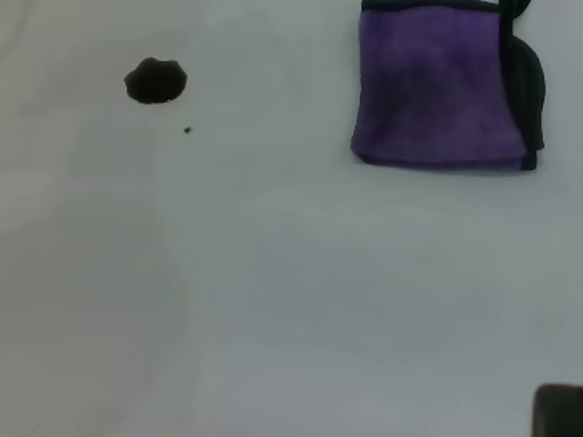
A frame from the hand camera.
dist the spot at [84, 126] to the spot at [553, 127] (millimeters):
282
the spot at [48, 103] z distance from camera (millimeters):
618
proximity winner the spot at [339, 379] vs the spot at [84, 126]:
spot at [339, 379]
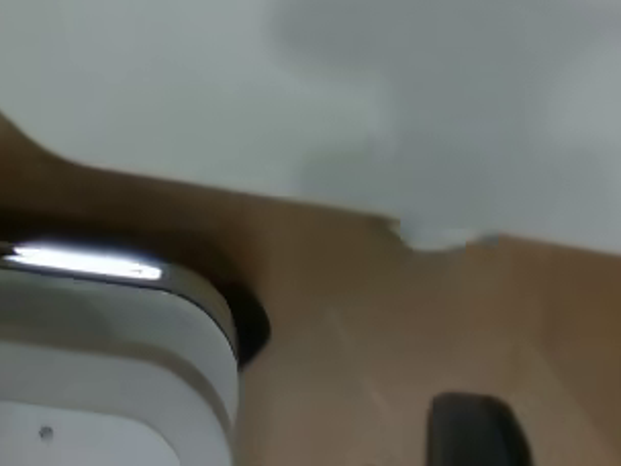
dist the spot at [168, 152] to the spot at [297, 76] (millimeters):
50
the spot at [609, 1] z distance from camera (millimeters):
412
